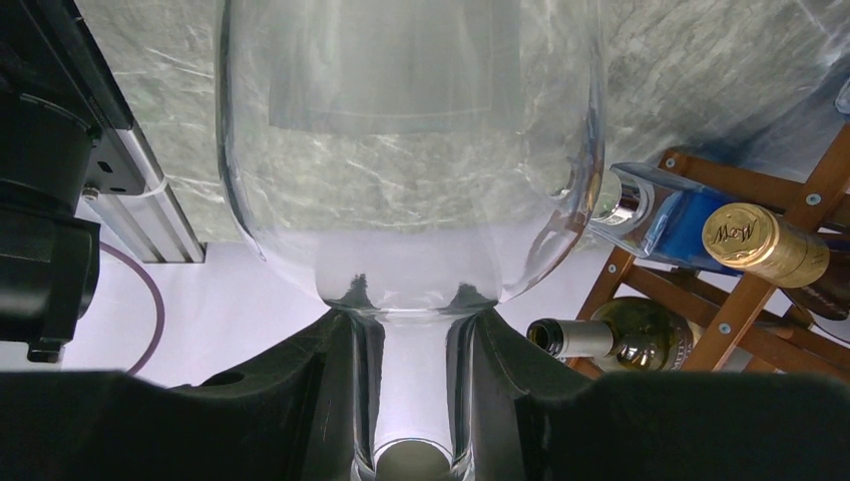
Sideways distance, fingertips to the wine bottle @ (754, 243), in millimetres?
142 right
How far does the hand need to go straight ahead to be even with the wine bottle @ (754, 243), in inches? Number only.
1.4
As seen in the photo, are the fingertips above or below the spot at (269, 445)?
above
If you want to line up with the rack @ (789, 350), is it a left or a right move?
right
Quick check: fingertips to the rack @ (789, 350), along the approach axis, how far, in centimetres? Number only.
4.9
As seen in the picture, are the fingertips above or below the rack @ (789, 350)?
above
